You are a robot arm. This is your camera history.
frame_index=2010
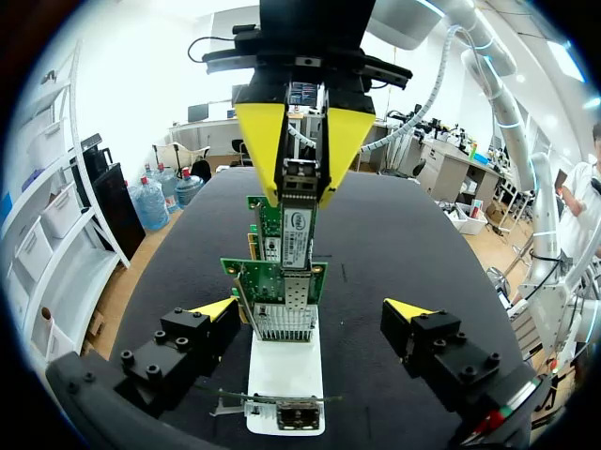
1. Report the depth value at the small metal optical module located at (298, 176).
3.4 in
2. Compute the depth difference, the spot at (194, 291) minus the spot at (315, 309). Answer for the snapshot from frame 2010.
4.0 in
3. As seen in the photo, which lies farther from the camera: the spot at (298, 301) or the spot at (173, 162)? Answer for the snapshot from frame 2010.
the spot at (173, 162)
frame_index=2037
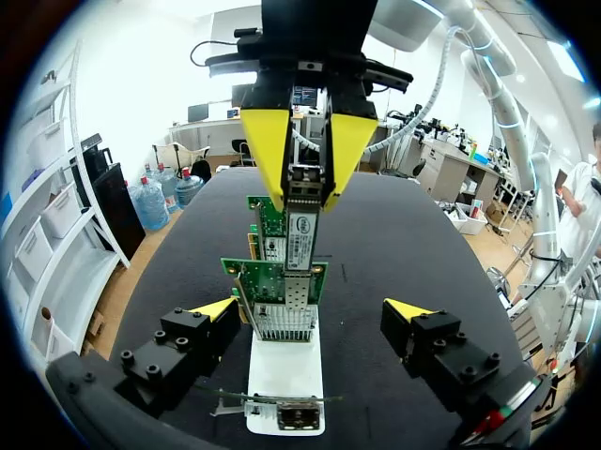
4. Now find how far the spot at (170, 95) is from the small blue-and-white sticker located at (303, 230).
119.1 in
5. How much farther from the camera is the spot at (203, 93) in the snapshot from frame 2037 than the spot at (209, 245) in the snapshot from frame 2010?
72.3 in
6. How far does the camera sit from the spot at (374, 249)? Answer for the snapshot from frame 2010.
13.7 in
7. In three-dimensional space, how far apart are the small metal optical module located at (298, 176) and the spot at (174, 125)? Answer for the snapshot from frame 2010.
114.6 in
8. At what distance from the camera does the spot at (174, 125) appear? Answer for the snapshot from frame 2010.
75.1 in
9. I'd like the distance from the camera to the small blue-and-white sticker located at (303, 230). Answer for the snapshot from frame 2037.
3.9 in
